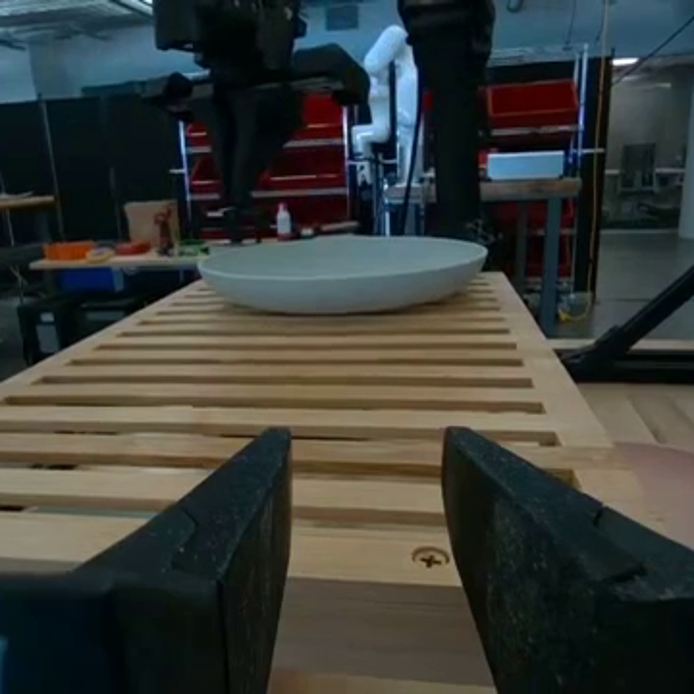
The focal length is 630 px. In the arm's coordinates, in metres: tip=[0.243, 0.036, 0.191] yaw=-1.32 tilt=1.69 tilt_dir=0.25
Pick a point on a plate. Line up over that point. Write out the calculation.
Plate: pixel (344, 286)
Where the gripper would land: (378, 654)
Offset right in the picture ≈ 0.003 m
Offset up in the picture ≈ 0.287 m
Picture right, in the arm's axes = (cos(yaw), sin(yaw)) = (cos(-1.32), sin(-1.32)) = (0.248, -0.969)
Picture up, in the arm's axes = (-sin(yaw), cos(yaw)) = (0.969, 0.248)
Move = offset right × picture right + offset up × picture up = 0.003 × (0.248, -0.969) + 0.287 × (0.969, 0.248) = (0.279, 0.068) m
Target = tip + move = (0.243, 0.036) + (0.279, 0.068) = (0.522, 0.104) m
Distance to move = √(0.279² + 0.068²) = 0.287 m
Lined up to begin with (within 0.02 m)? 0.287 ≥ 0.02, so no
